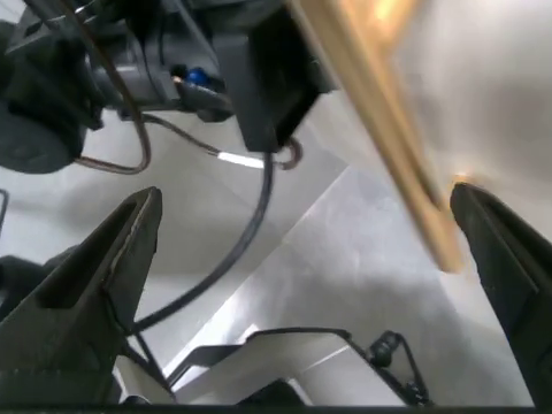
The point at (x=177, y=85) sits 8 inches from the camera.
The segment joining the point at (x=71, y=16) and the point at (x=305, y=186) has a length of 27 inches.
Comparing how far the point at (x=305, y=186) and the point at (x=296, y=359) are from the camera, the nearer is the point at (x=296, y=359).
